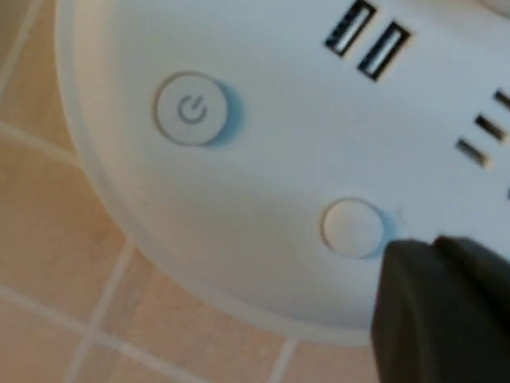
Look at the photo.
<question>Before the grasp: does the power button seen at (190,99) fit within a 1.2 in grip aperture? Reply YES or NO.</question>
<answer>YES.</answer>
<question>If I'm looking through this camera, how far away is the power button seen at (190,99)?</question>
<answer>Its depth is about 0.154 m.</answer>
